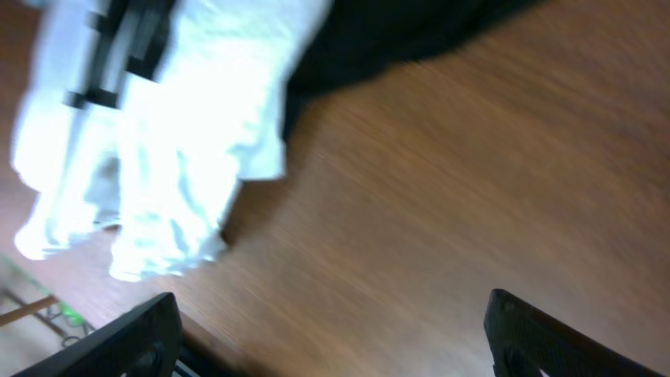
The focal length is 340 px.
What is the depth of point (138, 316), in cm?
7.7
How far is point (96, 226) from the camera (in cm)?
27.0
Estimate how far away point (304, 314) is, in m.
0.282
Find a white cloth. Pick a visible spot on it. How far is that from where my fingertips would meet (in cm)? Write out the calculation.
Where the fingertips would meet: pixel (332, 309), depth ≈ 9.5 cm
White cloth: pixel (140, 167), depth ≈ 22.9 cm
Forward = object depth - fingertip depth = 22.9 - 9.5 = 13.4 cm
Right of the fingertips ≈ -13.1 cm
Down from the fingertips ≈ -4.9 cm
Straight-line distance = √(forward² + right² + down²) = √(13.4² + (-13.1)² + (-4.9)²) = 19.4 cm
